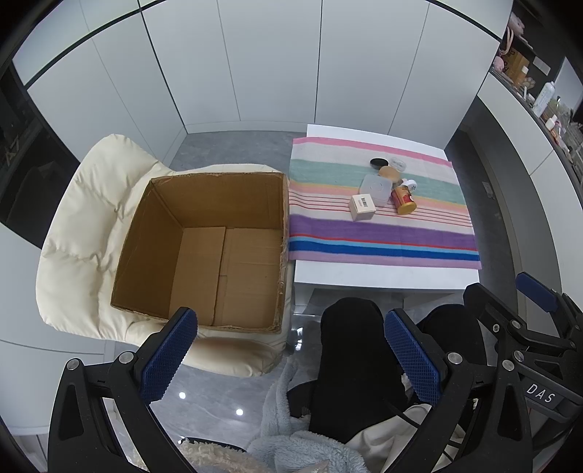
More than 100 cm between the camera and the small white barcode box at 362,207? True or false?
false
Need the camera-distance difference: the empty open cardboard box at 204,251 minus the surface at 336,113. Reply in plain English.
Something like -57.0 cm.
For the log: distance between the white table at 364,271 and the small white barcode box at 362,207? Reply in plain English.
About 15.3 cm.
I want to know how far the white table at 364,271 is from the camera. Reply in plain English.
The camera is 50.2 cm from the white table at 364,271.
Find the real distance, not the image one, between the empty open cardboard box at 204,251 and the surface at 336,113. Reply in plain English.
Roughly 109.3 cm.
